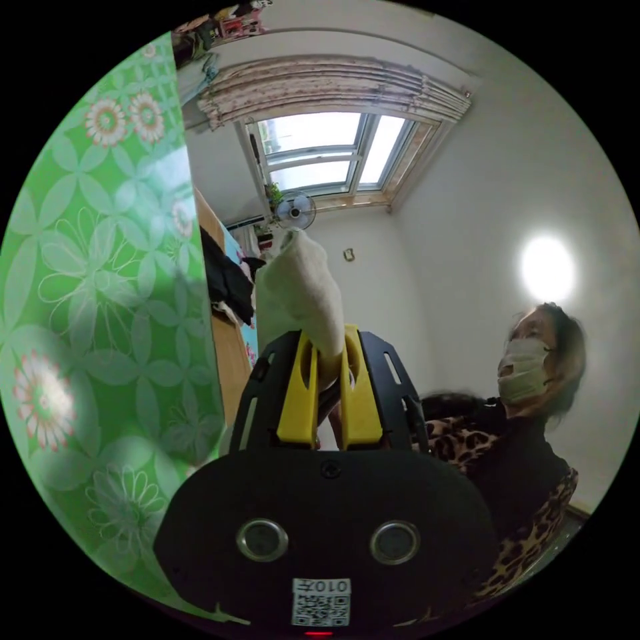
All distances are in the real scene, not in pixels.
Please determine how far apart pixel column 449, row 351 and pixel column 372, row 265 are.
2.27 meters.
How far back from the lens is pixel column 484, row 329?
2.25 meters.
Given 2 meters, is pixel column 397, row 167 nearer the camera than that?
No.
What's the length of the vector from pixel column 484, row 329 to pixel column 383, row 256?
2.34 meters.
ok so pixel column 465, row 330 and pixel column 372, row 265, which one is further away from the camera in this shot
Pixel column 372, row 265.
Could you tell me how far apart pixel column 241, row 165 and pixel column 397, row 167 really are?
2.74 meters.
